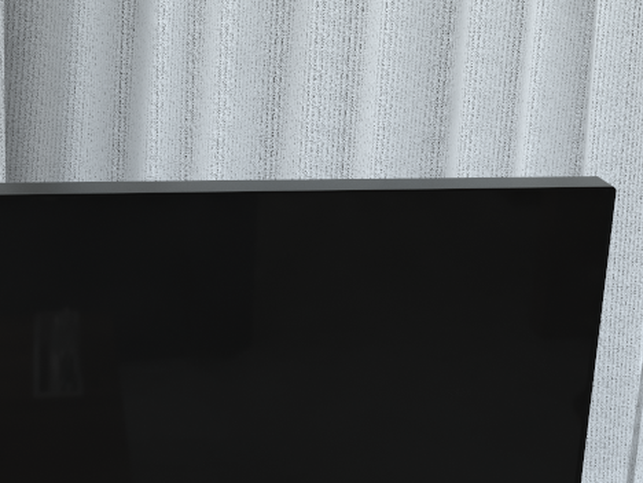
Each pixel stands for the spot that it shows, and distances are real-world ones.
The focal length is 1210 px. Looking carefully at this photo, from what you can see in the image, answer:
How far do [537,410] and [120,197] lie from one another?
23cm

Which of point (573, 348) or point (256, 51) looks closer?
point (573, 348)

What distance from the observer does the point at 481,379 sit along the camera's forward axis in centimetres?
58

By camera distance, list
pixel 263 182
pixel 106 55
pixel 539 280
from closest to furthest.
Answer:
pixel 263 182, pixel 539 280, pixel 106 55

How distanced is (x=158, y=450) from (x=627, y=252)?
1.68 meters

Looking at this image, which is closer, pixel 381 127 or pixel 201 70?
pixel 201 70

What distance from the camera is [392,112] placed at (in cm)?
198

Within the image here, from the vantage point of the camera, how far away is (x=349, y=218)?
54 centimetres

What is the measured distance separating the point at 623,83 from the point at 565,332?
4.97ft

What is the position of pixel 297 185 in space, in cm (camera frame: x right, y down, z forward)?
(-1, -3, 54)

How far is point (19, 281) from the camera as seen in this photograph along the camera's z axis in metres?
0.52

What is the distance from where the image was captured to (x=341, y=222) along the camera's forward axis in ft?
1.78

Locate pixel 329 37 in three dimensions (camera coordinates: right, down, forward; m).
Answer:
(0.01, -0.32, 1.89)

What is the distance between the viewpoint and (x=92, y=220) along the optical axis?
516 millimetres

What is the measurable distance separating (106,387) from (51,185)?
0.09 m

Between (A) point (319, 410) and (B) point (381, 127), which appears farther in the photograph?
(B) point (381, 127)

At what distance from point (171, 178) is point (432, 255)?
54.1 inches

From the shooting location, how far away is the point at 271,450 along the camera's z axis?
57 cm

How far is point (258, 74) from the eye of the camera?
6.09ft

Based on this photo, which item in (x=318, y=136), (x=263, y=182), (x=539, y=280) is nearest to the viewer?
(x=263, y=182)

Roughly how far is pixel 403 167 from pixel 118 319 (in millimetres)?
1476

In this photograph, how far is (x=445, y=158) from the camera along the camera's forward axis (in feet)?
6.40

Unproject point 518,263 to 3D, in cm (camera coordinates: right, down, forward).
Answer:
(9, 1, 57)
